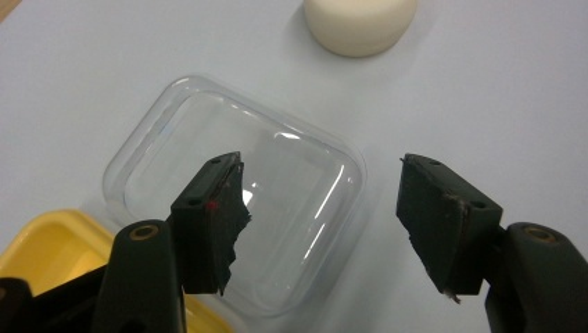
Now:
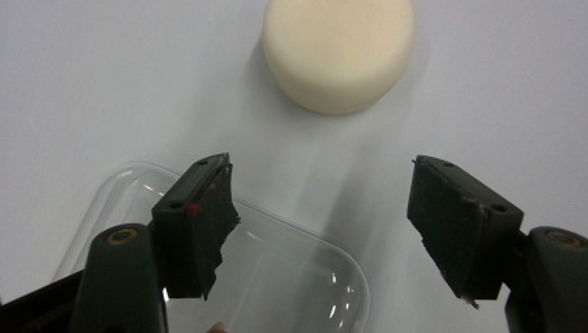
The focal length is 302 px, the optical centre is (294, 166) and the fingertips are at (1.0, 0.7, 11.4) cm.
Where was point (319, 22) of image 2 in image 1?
out of view
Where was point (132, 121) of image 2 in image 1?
[193, 56]
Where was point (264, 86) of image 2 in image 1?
[301, 35]
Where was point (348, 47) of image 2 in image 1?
out of view
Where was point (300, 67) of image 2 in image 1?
[329, 0]
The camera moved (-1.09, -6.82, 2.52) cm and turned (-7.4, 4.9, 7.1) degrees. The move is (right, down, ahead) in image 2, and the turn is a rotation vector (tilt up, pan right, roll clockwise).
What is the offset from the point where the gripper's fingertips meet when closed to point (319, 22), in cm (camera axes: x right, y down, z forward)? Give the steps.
Match in image 1: out of view, so can't triangulate
Depth ≈ 12.2 cm
Right of the camera = (x - centre x) * depth / focal length = (319 - 294) * 12.2 / 302 = 1.0 cm
Down from the camera = (y - centre y) * depth / focal length = (22 - 166) * 12.2 / 302 = -5.8 cm
Offset = (right, down, depth) - fingertips = (1.0, -5.8, 12.2) - (1.0, 0.7, 11.4) = (0.0, -6.5, 0.8) cm
Is that point where the fingertips would close? no
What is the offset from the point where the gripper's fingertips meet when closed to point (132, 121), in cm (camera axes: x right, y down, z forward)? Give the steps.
Match in image 1: (193, 56)
Lens distortion: small
With the camera's turn undone = (193, 56) rotated by (7.4, -4.9, -7.1) degrees = (140, 21)
Parallax in y = 21 - 121 = -100 px
Pixels from centre = 21 - 166 = -145 px
Depth = (focal length * move down - pixels from centre * move ahead) / parallax = (302 * (-6.82) - (-145) * 2.52) / (-100) = (-2059.64 - (-365.4)) / (-100) = -1694.24 / (-100) = 16.9 cm
Right of the camera = (x - centre x) * depth / focal length = (132 - 294) * 16.9 / 302 = -9.1 cm
Down from the camera = (y - centre y) * depth / focal length = (121 - 166) * 16.9 / 302 = -2.5 cm
Offset = (right, down, depth) - fingertips = (-9.1, -2.5, 16.9) - (1.0, 0.7, 11.4) = (-10.1, -3.2, 5.5) cm
Is that point where the fingertips would close? no
